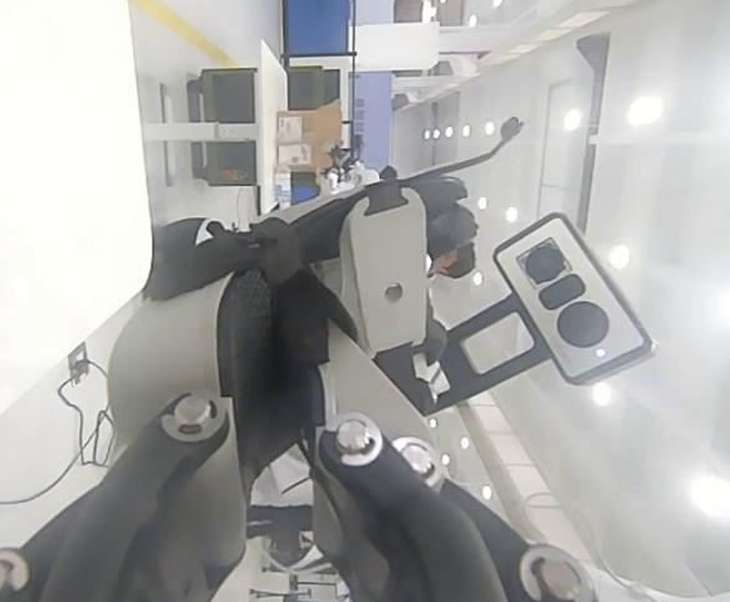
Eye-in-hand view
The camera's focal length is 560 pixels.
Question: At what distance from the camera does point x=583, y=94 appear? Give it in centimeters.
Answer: Its depth is about 608.3 centimeters.

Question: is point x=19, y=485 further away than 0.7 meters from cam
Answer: Yes.

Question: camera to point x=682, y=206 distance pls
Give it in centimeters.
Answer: Maybe 511.2 centimeters.

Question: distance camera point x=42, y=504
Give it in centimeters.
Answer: Estimated at 152.6 centimeters.

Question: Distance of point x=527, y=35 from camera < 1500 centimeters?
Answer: Yes.

